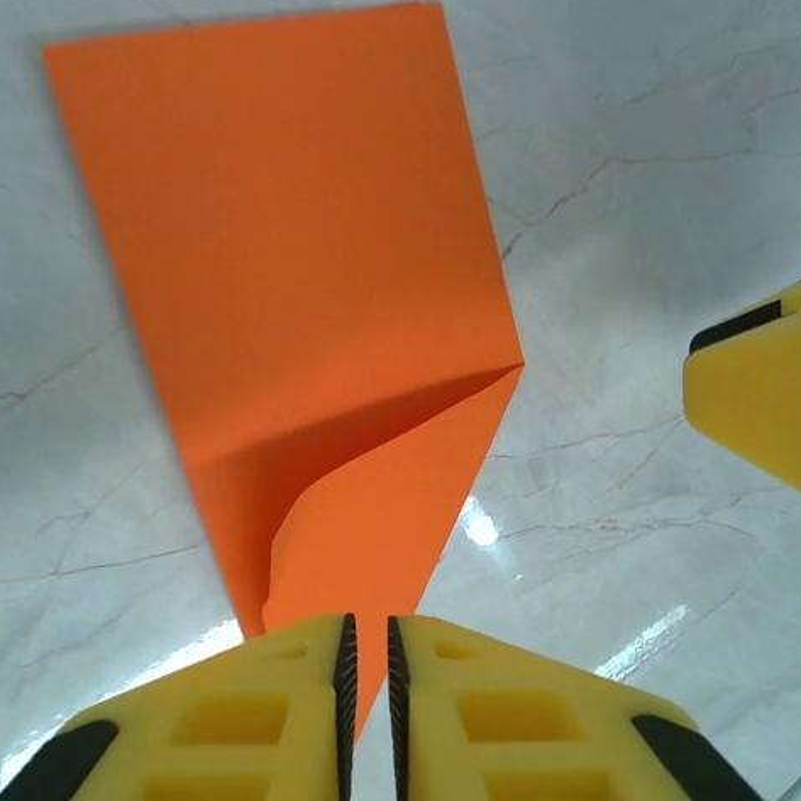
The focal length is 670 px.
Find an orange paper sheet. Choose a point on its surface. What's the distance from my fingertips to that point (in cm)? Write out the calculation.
Where the fingertips would meet: pixel (371, 648), depth ≈ 9.3 cm
Orange paper sheet: pixel (280, 166), depth ≈ 15.7 cm
Forward = object depth − fingertip depth = 15.7 − 9.3 = 6.4 cm
Right of the fingertips ≈ -2.1 cm
Down from the fingertips ≈ -8.9 cm
Straight-line distance = √(forward² + right² + down²) = √(6.4² + (-2.1)² + (-8.9)²) = 11.2 cm
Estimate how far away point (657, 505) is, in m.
0.21
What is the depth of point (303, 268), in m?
0.16
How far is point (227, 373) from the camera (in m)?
0.16
